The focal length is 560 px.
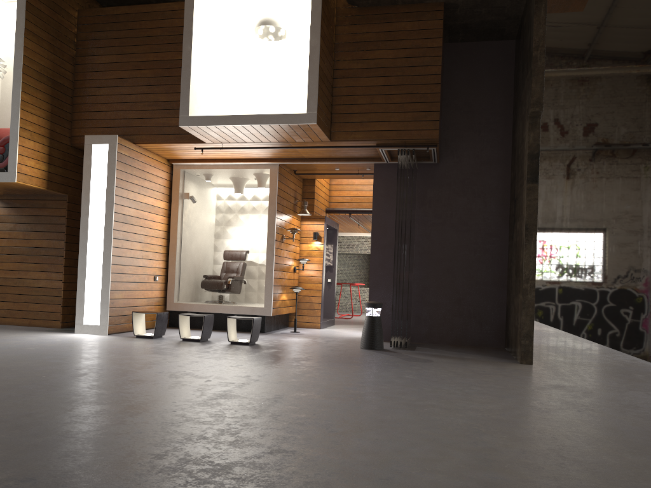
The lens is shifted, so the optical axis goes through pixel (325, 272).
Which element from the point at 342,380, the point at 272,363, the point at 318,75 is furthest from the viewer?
the point at 318,75

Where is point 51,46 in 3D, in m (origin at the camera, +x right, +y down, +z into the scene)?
(-4.31, -3.56, 8.87)

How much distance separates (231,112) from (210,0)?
67.1 inches

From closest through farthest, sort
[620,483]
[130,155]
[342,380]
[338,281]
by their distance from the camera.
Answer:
[620,483] < [342,380] < [130,155] < [338,281]

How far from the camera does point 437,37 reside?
8154 millimetres

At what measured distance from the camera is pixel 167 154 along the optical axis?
9823mm

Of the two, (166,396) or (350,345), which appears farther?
(350,345)

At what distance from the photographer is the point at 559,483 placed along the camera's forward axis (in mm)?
2731

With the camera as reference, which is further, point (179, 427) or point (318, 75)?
point (318, 75)

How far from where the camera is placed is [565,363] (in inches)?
293

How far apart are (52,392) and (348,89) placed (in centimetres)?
599

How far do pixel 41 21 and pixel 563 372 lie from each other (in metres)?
8.97

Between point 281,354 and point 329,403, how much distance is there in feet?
9.44

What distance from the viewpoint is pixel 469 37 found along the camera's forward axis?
9255 mm

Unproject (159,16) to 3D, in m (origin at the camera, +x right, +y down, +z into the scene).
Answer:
(-2.69, -4.14, 9.11)

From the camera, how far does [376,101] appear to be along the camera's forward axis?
27.3 feet

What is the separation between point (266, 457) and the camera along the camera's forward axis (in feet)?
9.66

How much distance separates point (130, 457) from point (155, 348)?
179 inches

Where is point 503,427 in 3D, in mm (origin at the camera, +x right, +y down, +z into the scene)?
(1197, 1050, 3792)

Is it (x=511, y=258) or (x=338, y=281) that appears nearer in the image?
(x=511, y=258)

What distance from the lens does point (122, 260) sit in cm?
892

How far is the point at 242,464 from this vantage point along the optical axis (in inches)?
111

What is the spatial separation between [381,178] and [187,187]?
12.1 ft
